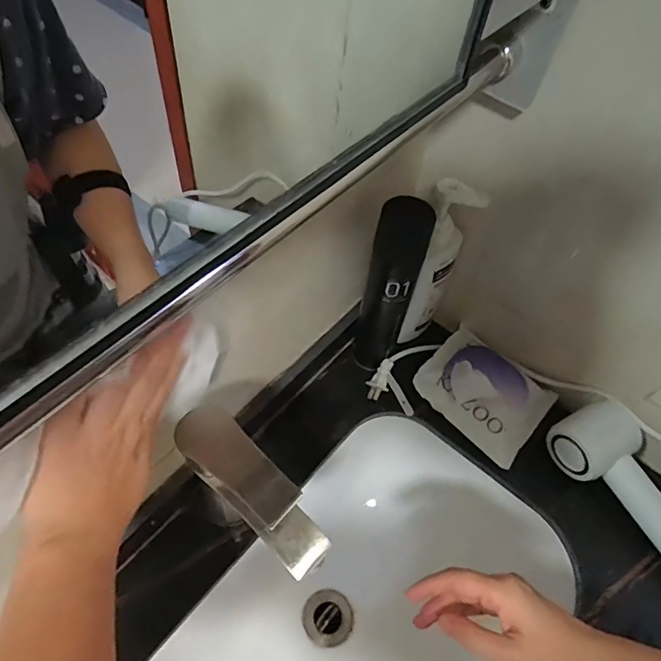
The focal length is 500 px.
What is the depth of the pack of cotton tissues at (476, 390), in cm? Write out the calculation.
Endpoints: (426, 361), (530, 437)
Physical span ≈ 15.5 cm
Span in the image = √((530 - 426)² + (437 - 361)²) = 129 px
Distance from the camera = focal length · physical span / span in the image = 500 · 15.5 / 129 = 60.1 cm
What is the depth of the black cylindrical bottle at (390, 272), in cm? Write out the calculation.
Endpoints: (415, 196), (364, 367)
Physical span ≈ 19.6 cm
Span in the image = √((415 - 364)² + (367 - 196)²) = 178 px
Distance from the camera = focal length · physical span / span in the image = 500 · 19.6 / 178 = 55.1 cm
